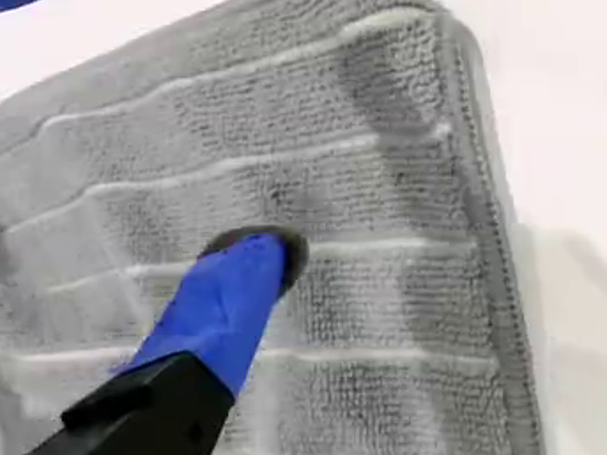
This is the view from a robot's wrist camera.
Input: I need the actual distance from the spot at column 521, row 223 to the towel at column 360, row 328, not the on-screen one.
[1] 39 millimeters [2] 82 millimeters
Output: 1
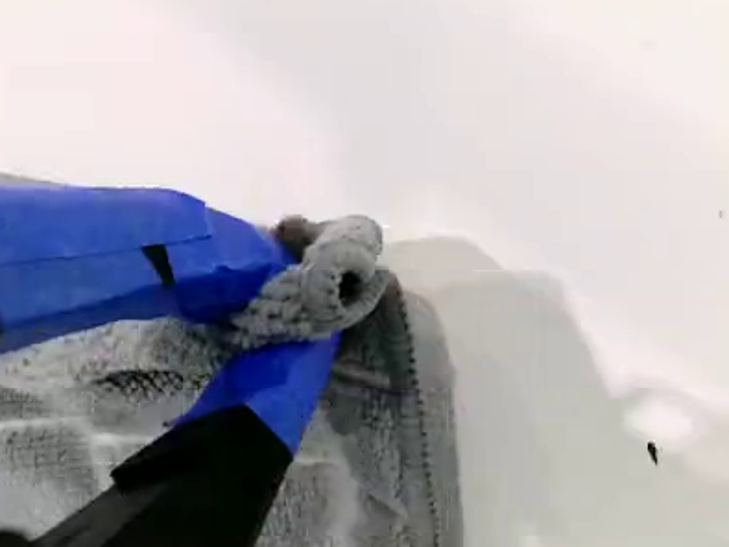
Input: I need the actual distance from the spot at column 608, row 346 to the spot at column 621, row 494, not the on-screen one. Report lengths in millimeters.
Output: 22 millimeters
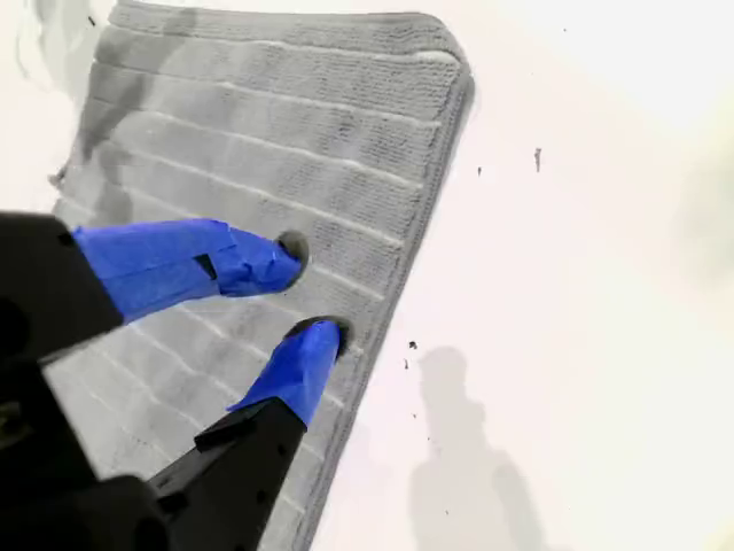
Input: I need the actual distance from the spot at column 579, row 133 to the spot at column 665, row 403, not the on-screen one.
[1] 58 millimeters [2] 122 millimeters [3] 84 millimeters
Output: 3
